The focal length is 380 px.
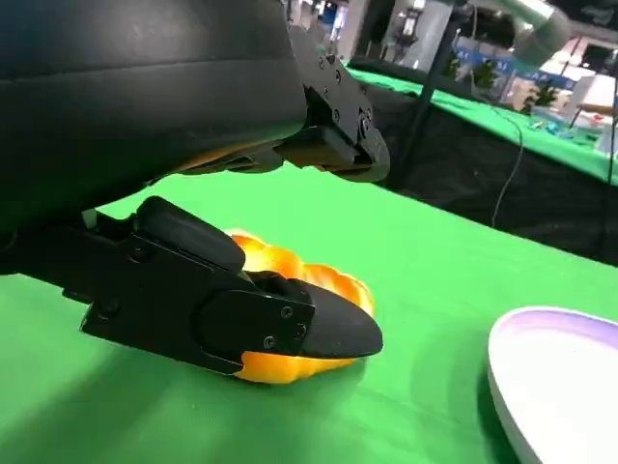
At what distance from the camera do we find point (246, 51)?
0.072m

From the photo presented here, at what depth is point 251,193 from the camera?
14.95 inches

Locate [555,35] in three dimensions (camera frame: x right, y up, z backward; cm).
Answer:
(82.5, 67.9, -128.3)

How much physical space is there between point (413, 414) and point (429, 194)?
77.4 cm

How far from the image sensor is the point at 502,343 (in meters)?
0.215

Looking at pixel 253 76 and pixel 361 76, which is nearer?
pixel 253 76

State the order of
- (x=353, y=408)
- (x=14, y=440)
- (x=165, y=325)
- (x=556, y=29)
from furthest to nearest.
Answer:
(x=556, y=29)
(x=353, y=408)
(x=14, y=440)
(x=165, y=325)

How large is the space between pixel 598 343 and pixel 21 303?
1.119 feet

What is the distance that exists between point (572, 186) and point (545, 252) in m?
0.464

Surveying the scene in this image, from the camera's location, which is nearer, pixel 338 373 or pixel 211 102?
pixel 211 102

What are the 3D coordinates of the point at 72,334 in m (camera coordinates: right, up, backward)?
(-0.110, -0.046, -0.171)

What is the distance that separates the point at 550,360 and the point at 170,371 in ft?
0.722

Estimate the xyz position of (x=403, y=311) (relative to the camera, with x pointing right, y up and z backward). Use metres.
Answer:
(0.060, -0.053, -0.255)

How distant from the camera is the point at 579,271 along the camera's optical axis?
1.354 feet

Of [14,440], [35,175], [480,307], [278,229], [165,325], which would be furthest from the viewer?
[278,229]

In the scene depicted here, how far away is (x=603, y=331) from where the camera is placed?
253 mm

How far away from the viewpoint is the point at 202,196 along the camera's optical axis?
13.59 inches

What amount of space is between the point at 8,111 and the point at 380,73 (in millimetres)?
1155

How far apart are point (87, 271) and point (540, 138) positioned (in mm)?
898

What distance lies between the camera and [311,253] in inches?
11.70

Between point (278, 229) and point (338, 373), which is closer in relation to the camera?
point (338, 373)

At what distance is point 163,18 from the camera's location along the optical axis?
6.0 centimetres

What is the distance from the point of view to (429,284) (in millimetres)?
299
